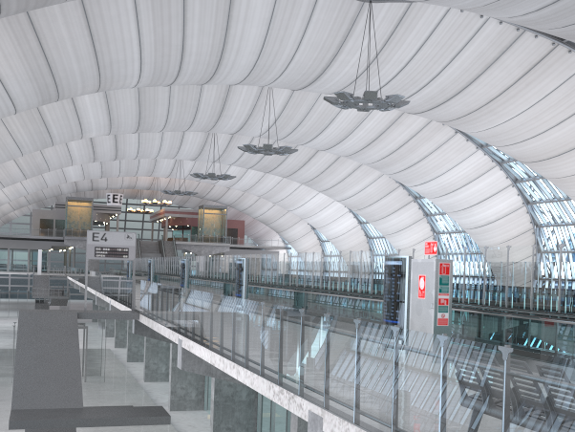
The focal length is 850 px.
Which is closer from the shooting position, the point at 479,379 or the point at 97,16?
the point at 479,379

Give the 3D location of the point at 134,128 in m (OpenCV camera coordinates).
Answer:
(-10.98, -6.25, 62.93)

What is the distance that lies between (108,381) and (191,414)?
1085 cm

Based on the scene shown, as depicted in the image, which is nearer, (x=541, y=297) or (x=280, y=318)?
(x=280, y=318)

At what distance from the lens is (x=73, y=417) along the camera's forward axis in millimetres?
20090

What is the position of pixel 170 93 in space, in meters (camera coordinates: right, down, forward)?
(-7.78, -8.18, 58.45)

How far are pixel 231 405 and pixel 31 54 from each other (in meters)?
19.3

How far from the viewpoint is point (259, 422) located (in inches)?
1158

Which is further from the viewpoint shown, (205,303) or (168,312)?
(168,312)

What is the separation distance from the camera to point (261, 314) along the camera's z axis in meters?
12.2

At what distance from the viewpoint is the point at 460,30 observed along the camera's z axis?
1669 inches

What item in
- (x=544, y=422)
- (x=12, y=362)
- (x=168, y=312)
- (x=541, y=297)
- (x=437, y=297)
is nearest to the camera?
(x=544, y=422)

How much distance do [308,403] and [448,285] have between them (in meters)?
5.47

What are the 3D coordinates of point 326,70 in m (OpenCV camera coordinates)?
(2.09, -7.72, 45.62)

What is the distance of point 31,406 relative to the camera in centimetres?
2120

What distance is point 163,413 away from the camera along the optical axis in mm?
20842

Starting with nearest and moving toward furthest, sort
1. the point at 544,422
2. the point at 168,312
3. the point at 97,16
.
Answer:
the point at 544,422, the point at 168,312, the point at 97,16

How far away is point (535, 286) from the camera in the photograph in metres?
16.5

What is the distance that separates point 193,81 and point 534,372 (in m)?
43.0

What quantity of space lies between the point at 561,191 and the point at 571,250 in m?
48.1

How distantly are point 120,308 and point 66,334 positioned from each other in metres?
8.31

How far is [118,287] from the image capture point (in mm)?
34456

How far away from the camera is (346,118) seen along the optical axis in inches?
2456
